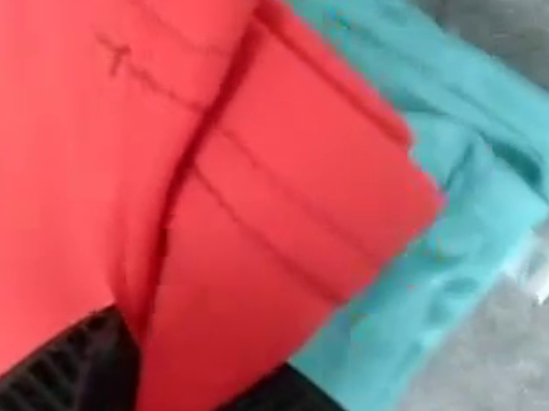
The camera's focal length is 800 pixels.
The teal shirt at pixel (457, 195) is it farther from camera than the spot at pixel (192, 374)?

Yep.

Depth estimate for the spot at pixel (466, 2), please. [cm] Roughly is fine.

About 24 cm.

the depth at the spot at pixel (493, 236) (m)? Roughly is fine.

About 0.24 m.

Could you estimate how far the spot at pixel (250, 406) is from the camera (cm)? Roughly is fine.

About 11 cm.

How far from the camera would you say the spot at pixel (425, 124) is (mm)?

About 229 mm.

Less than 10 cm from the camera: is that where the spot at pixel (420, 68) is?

Nope.

